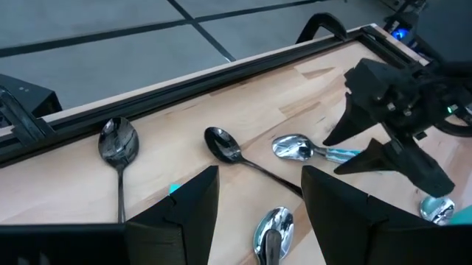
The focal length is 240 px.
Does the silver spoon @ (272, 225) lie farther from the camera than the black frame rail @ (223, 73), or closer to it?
closer
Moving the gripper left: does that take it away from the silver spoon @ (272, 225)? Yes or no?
yes
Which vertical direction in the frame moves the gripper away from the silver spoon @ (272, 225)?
up
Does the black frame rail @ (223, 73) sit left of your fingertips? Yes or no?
yes
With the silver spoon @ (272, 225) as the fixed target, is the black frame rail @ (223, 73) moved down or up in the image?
down
